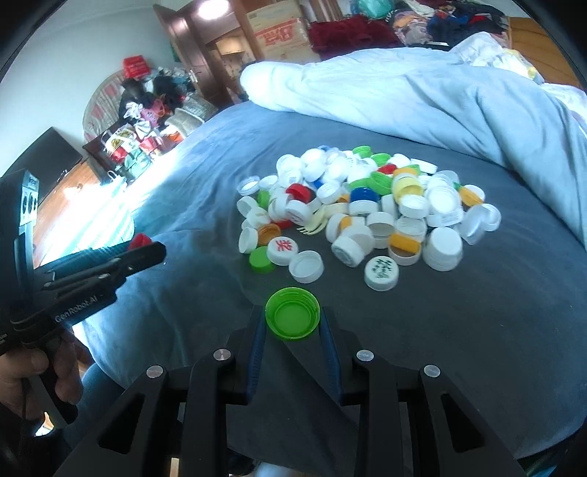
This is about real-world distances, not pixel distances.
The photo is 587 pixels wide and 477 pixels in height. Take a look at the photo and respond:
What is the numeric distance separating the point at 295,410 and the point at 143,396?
11.8 centimetres

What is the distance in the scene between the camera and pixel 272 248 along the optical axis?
22.1 cm

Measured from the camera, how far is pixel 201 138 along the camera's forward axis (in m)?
0.78

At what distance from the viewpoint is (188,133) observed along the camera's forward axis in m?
1.47

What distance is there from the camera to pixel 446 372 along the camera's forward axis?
11.3cm

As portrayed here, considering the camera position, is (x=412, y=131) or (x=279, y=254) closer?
(x=279, y=254)

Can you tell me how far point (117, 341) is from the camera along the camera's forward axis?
0.21 meters

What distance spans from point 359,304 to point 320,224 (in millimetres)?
106

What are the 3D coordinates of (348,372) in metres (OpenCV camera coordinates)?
(0.021, 0.042, 0.070)

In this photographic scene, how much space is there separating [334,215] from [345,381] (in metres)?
0.17

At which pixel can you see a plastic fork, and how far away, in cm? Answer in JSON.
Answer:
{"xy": [315, 222], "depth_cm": 24.4}

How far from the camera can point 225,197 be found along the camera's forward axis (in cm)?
35.0

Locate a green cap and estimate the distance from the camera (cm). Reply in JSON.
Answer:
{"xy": [292, 312], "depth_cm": 11.7}

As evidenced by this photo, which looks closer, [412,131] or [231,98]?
[412,131]

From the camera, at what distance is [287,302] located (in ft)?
0.39

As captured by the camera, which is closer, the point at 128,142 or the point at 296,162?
the point at 296,162

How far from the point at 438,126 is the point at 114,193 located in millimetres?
543

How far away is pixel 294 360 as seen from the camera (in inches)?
6.25

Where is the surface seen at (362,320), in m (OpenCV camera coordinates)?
(0.058, 0.052, 0.165)
